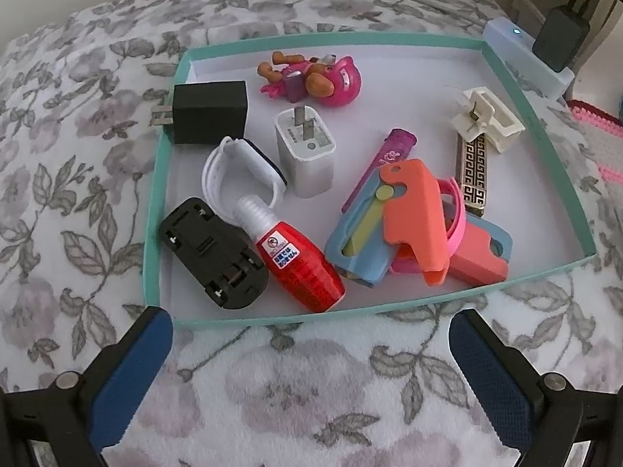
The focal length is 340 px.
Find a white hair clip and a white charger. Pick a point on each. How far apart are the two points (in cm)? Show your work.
White hair clip: at (487, 116), depth ≈ 20.6 cm
White charger: at (305, 153), depth ≈ 18.6 cm
Difference in the image plane ≈ 13.3 cm
Depth difference = 20.6 - 18.6 = 2.0 cm
Straight-line distance = √(difference in the image plane² + depth difference²) = √(13.3² + 2.0²) = 13.4 cm
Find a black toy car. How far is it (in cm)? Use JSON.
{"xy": [215, 253], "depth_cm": 17.8}
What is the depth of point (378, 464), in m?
0.145
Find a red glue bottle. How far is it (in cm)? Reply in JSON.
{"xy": [296, 264], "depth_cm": 17.1}
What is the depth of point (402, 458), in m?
0.146
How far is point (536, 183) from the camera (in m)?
0.225
